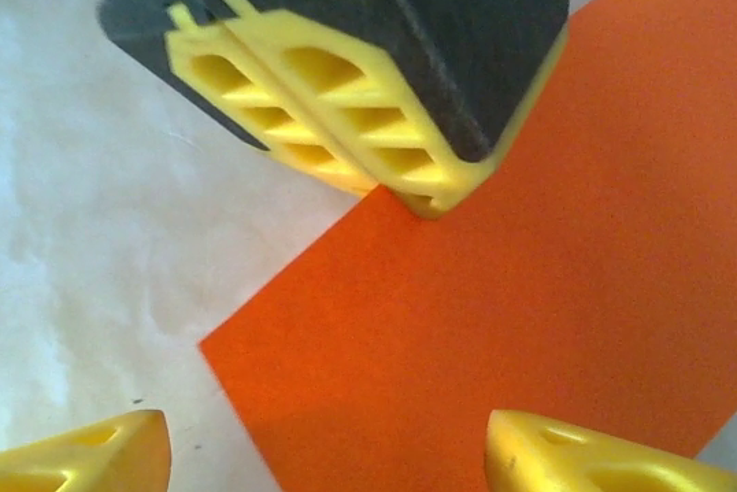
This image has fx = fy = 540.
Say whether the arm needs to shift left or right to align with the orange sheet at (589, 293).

right

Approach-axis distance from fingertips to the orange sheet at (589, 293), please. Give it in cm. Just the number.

4.1

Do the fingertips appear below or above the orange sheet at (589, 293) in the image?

below

